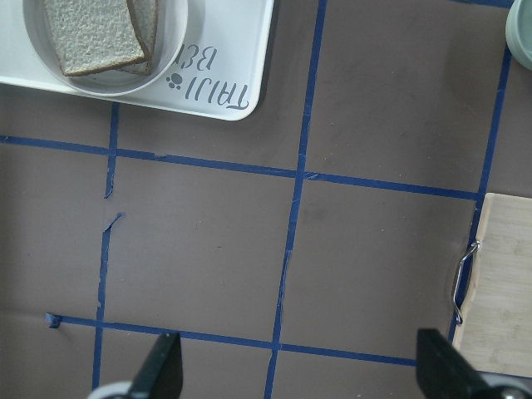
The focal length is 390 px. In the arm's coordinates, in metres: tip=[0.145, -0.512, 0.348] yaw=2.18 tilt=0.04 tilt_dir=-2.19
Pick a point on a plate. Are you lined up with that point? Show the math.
Plate: pixel (108, 83)
Where the gripper would land: (281, 224)
Gap right in the picture ≈ -0.215 m
Gap up in the picture ≈ 0.185 m
Picture right, in the arm's axes = (cos(yaw), sin(yaw)) = (cos(2.18), sin(2.18)) = (-0.572, 0.820)
Picture up, in the arm's axes = (-sin(yaw), cos(yaw)) = (-0.820, -0.572)
Move = gap right × picture right + gap up × picture up = -0.215 × (-0.572, 0.820) + 0.185 × (-0.820, -0.572) = (-0.029, -0.282) m
Goal = tip + move = (0.145, -0.512) + (-0.029, -0.282) = (0.116, -0.794) m
Length of the move = √((-0.029)² + (-0.282)²) = 0.283 m
Lined up (within 0.02 m)? 0.283 ≥ 0.02, so no
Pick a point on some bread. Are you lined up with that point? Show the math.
Bread: pixel (95, 36)
Where the gripper would land: (281, 224)
Gap right in the picture ≈ -0.212 m
Gap up in the picture ≈ 0.231 m
Picture right, in the arm's axes = (cos(yaw), sin(yaw)) = (cos(2.18), sin(2.18)) = (-0.572, 0.820)
Picture up, in the arm's axes = (-sin(yaw), cos(yaw)) = (-0.820, -0.572)
Move = gap right × picture right + gap up × picture up = -0.212 × (-0.572, 0.820) + 0.231 × (-0.820, -0.572) = (-0.068, -0.306) m
Goal = tip + move = (0.145, -0.512) + (-0.068, -0.306) = (0.077, -0.818) m
Length of the move = √((-0.068)² + (-0.306)²) = 0.313 m
Lined up (within 0.02 m)? 0.313 ≥ 0.02, so no
